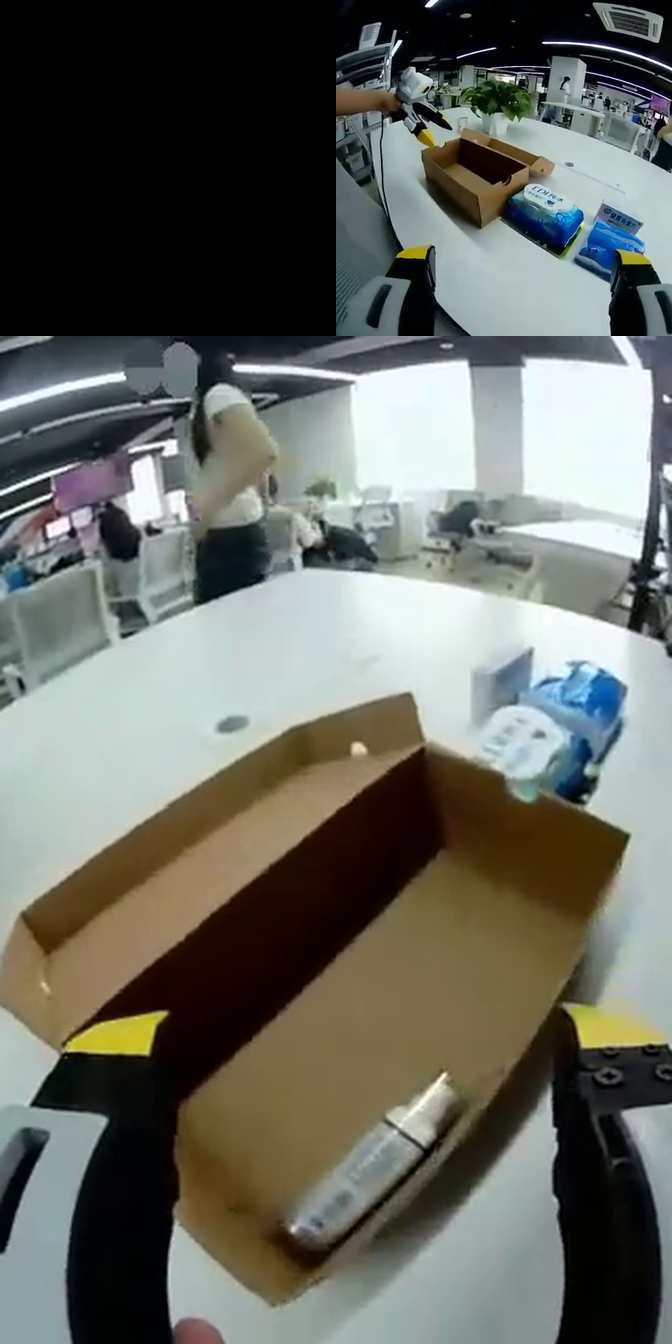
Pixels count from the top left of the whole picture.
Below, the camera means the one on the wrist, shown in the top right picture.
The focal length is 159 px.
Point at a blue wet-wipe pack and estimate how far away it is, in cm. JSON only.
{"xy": [545, 217], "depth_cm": 28.3}
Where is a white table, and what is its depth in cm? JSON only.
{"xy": [502, 283], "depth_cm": 21.5}
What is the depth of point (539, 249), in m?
0.281
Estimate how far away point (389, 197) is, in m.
0.331
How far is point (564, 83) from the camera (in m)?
4.743
